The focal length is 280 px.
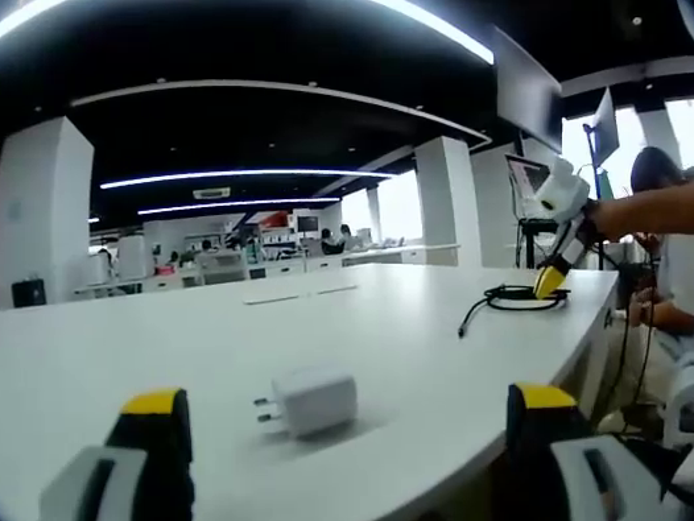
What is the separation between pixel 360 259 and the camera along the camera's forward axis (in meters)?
3.482

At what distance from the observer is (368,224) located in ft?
19.759

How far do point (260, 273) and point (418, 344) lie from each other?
248.5 centimetres

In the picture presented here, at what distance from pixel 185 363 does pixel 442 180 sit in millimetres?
4755

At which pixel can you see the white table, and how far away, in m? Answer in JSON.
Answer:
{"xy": [379, 331], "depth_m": 0.353}

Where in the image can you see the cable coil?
(509, 296)

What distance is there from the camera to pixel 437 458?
114mm

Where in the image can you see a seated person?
[677, 304]

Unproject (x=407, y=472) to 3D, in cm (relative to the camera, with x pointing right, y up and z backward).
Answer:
(3.1, -10.7, -10.8)

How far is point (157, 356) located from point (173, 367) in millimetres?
57

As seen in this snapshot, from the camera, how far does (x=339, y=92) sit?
2.895 m

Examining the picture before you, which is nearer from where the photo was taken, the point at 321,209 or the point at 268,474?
the point at 268,474

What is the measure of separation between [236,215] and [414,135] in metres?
4.129

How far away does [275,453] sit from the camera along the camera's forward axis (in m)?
0.130

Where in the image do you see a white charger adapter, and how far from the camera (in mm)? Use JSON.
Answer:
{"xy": [308, 402], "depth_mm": 145}

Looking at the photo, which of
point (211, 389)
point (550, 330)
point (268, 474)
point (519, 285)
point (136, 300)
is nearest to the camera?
point (268, 474)

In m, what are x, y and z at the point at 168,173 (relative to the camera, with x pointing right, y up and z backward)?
(-3.260, 1.596, -4.133)

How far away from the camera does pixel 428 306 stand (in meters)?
0.460

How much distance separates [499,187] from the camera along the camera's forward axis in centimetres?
449.2

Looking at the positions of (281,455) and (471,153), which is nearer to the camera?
(281,455)

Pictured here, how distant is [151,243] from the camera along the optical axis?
5.153 meters
